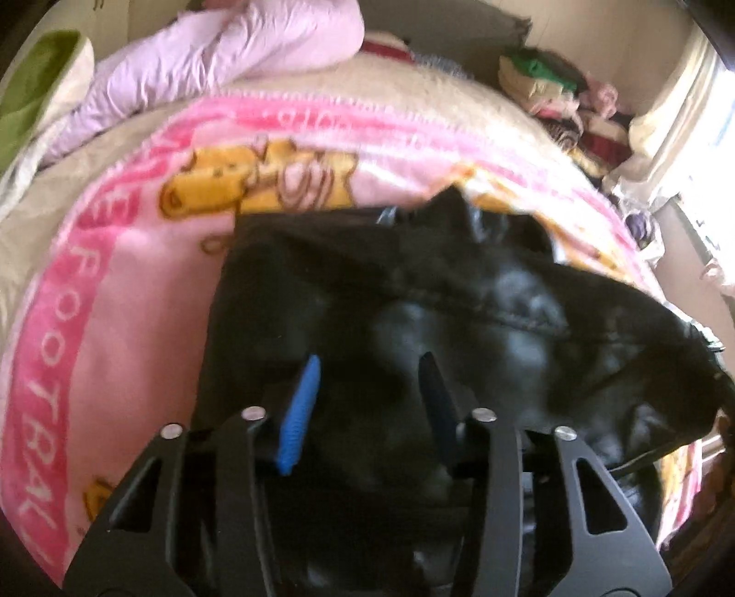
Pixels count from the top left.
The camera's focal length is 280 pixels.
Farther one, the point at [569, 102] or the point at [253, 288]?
The point at [569, 102].

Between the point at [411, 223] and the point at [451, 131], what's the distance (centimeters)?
Approx. 36.3cm.

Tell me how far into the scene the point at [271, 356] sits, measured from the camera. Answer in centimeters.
Approx. 12.0cm.

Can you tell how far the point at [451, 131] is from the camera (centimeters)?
Approx. 46.4cm.

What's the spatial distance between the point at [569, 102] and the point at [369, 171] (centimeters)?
Approx. 150.9cm.

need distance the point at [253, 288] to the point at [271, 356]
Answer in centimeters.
Approx. 4.1cm.

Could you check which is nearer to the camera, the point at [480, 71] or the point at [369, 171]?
The point at [369, 171].

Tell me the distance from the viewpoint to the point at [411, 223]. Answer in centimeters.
Approx. 23.4cm.

